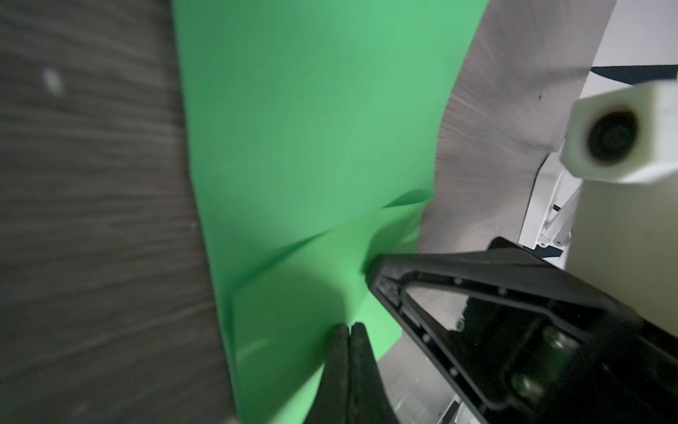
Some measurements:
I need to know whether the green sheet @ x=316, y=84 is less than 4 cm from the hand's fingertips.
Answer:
nope
